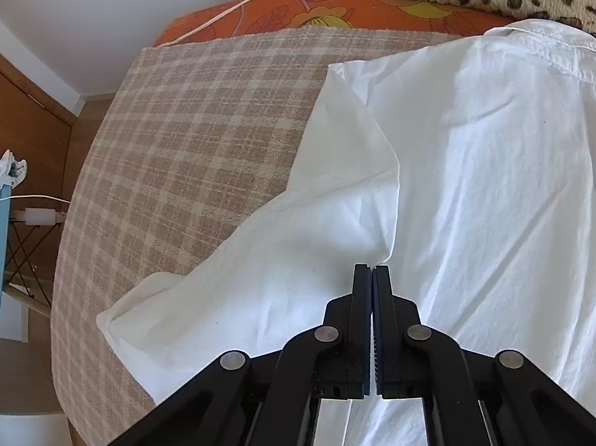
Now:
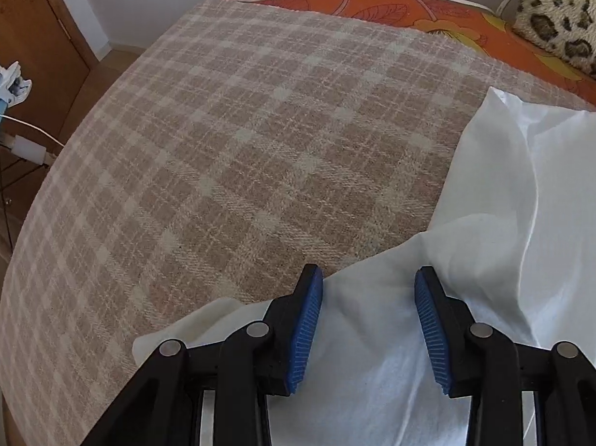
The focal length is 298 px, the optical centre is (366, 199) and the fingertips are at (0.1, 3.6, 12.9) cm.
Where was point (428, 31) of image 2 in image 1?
[300, 25]
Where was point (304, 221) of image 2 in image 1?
[217, 201]
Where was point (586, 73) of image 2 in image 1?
[456, 5]
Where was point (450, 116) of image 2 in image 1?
[307, 95]
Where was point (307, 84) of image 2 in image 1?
[212, 105]
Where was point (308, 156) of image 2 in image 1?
[216, 158]
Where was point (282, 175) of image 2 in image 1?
[203, 175]
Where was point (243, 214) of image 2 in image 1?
[186, 207]
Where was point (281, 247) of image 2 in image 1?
[207, 222]
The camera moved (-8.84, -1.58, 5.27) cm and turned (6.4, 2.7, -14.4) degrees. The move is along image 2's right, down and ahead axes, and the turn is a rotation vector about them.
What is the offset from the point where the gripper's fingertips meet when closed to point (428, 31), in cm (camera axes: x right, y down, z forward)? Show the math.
Same point in image 1: (300, 25)
Lens distortion: too large to triangulate
Depth ~ 22.0 cm
Right of the camera ~ 5.3 cm
Down from the camera ~ -14.3 cm
Offset = (right, down, depth) - fingertips = (5.3, -14.3, 22.0) - (0.1, 3.6, 12.9) = (5.2, -17.9, 9.1) cm
If I closed now, would that point be between the fingertips? no
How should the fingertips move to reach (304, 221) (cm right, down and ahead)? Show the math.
Same point in image 1: (217, 201)
Lens distortion: too large to triangulate
Depth ~ 14.2 cm
Right of the camera = (x - centre x) * depth / focal length = (304 - 366) * 14.2 / 298 = -3.0 cm
Down from the camera = (y - centre y) * depth / focal length = (221 - 199) * 14.2 / 298 = 1.0 cm
Offset = (right, down, depth) - fingertips = (-3.0, 1.0, 14.2) - (0.1, 3.6, 12.9) = (-3.1, -2.6, 1.3) cm
If I closed now, would that point be between the fingertips? no
